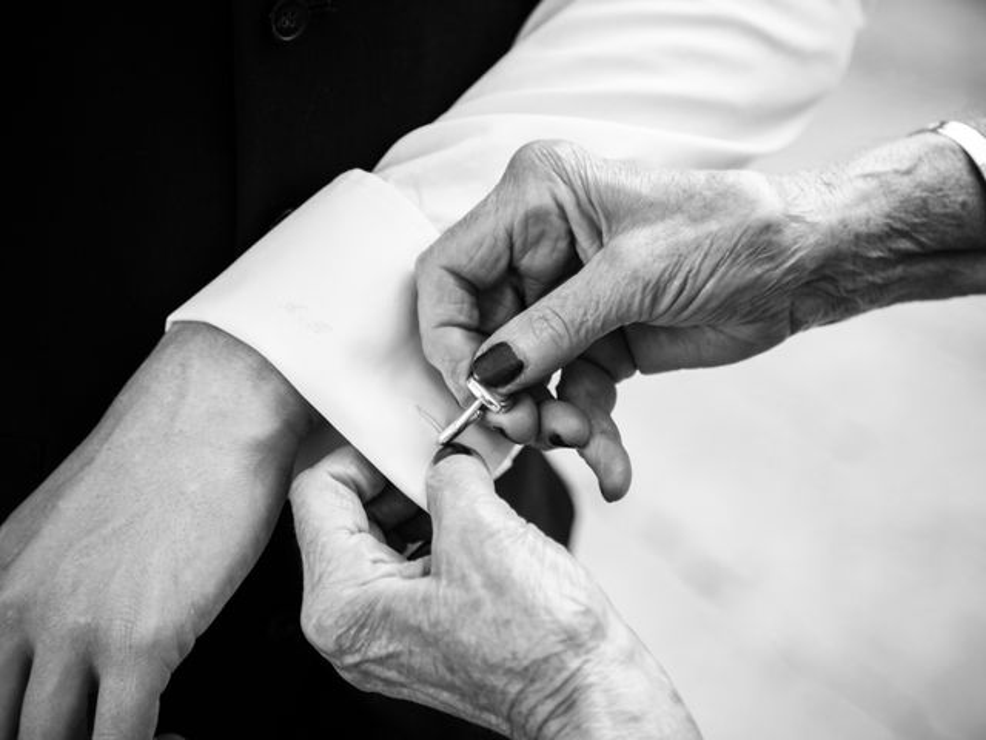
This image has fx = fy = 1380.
[request] What's the length of the vector from pixel <46, 134> to the white shirt cuff at <347, 324> in centimetres?
[reply] 12.4 centimetres
[request] What's the length of the vector from pixel <288, 628> to pixel <841, 0> in centimetres?
[reply] 33.1 centimetres
[request] distance from camera to the white shirt cuff at <347, 324> in centimetres?
[reply] 47.6 centimetres
[request] What depth does the camera see pixel <107, 591> at in centimetres?
[reply] 44.5 centimetres
[request] How far from the camera would you say pixel <288, 628> is in centimetres?
[reply] 54.9 centimetres
